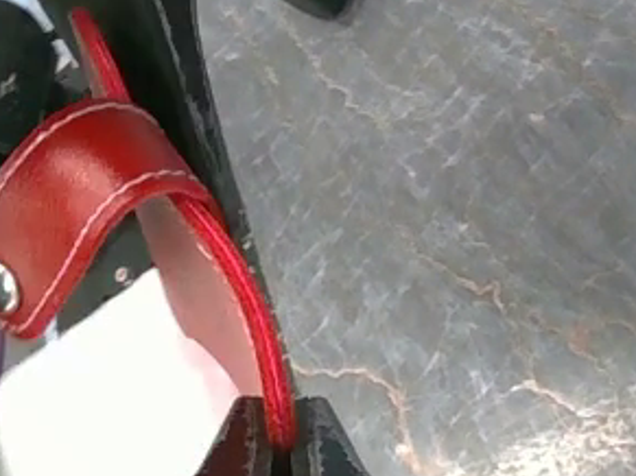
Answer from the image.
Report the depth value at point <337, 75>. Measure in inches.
20.3 inches.

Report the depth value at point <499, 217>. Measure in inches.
16.9 inches.

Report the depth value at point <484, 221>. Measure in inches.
17.1 inches.

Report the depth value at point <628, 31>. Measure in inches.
16.6 inches.

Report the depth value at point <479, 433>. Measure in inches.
15.8 inches.

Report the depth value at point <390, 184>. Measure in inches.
18.6 inches.

